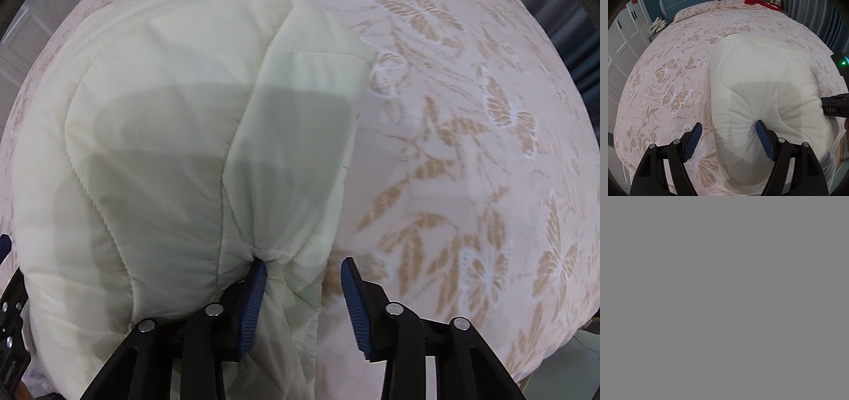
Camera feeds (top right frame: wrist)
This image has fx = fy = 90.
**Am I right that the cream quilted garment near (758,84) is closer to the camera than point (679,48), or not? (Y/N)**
Y.

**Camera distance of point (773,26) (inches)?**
Roughly 16.7 in.

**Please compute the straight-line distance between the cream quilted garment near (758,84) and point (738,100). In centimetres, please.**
Roughly 4.0 cm.

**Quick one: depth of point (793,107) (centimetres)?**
Roughly 12.0 cm.

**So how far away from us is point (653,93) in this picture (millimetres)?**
Roughly 259 mm.

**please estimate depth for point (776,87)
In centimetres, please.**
Roughly 13.4 cm.

